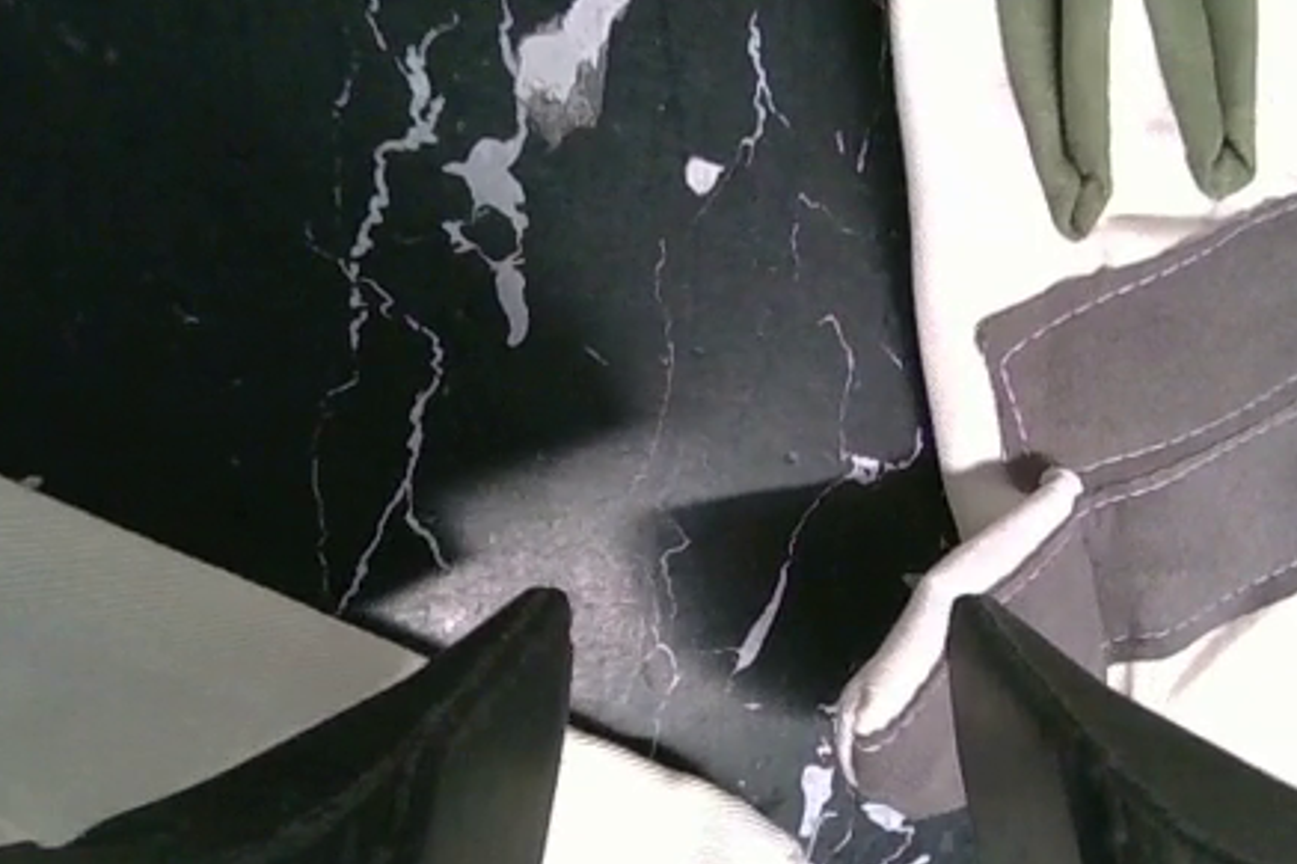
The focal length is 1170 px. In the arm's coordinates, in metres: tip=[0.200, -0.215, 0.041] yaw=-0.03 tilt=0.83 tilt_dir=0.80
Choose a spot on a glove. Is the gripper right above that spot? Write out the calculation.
Glove: at (1185, 170)
Spot straight below the gripper: (634, 545)
Gap right in the picture ≈ 0.104 m
Gap up in the picture ≈ 0.053 m
Picture right, in the arm's axes = (cos(yaw), sin(yaw)) = (cos(-0.03), sin(-0.03)) = (1.000, -0.030)
Picture up, in the arm's axes = (-sin(yaw), cos(yaw)) = (0.030, 1.000)
Move = gap right · picture right + gap up · picture up = 0.104 · (1.000, -0.030) + 0.053 · (0.030, 1.000) = (0.106, 0.050) m
New position = tip + move = (0.200, -0.215) + (0.106, 0.050) = (0.306, -0.165) m
Length of the move = √(0.106² + 0.050²) = 0.117 m
Lined up (within 0.02 m)? 0.117 ≥ 0.02, so no
